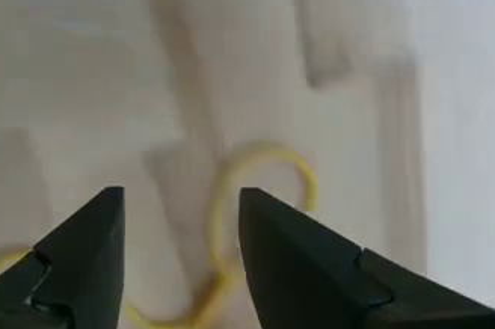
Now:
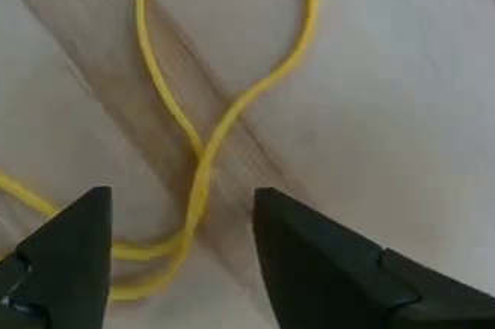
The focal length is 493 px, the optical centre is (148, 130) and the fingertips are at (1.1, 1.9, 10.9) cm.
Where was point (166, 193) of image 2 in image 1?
[189, 296]
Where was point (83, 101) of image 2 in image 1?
[163, 239]
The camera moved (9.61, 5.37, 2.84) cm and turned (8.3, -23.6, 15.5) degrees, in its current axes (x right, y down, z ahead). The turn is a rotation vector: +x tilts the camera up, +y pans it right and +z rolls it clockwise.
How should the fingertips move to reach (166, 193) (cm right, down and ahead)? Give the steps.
In image 1: (189, 296)
Lens distortion: small
With the camera's turn undone = (189, 296) rotated by (-8.3, 23.6, -15.5) degrees = (491, 362)
Parallax in x = 491 - 166 = 325 px
Pixels from centre = 491 - 148 = 343 px
Depth = (focal length * move right - pixels from centre * move ahead) / parallax = (493 * 9.61 - 343 * 2.84) / 325 = (4737.73 - 974.12) / 325 = 3763.61 / 325 = 11.6 cm
Right of the camera = (x - centre x) * depth / focal length = (166 - 148) * 11.6 / 493 = 0.4 cm
Down from the camera = (y - centre y) * depth / focal length = (193 - 130) * 11.6 / 493 = 1.5 cm
From the fingertips = (right, down, depth) - fingertips = (0.4, 1.5, 11.6) - (1.1, 1.9, 10.9) = (-0.7, -0.4, 0.7) cm
Is that point where the fingertips would close? maybe
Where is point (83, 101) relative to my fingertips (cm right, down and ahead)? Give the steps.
In image 1: (163, 239)
Lens distortion: small
With the camera's turn undone = (163, 239) rotated by (-8.3, 23.6, -15.5) degrees = (432, 295)
Parallax in x = 432 - 83 = 349 px
Pixels from centre = 432 - 148 = 284 px
Depth = (focal length * move right - pixels from centre * move ahead) / parallax = (493 * 9.61 - 284 * 2.84) / 349 = (4737.73 - 806.56) / 349 = 3931.17 / 349 = 11.3 cm
Right of the camera = (x - centre x) * depth / focal length = (83 - 148) * 11.3 / 493 = -1.5 cm
Down from the camera = (y - centre y) * depth / focal length = (101 - 130) * 11.3 / 493 = -0.7 cm
From the fingertips = (right, down, depth) - fingertips = (-1.5, -0.7, 11.3) - (1.1, 1.9, 10.9) = (-2.6, -2.6, 0.4) cm
Is that point where the fingertips would close? no
